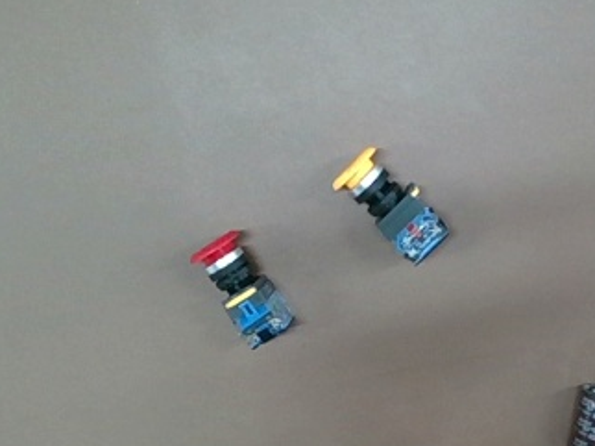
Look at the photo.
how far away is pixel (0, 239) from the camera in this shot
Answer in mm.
Roughly 550 millimetres from the viewpoint.

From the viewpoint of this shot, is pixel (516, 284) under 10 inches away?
no

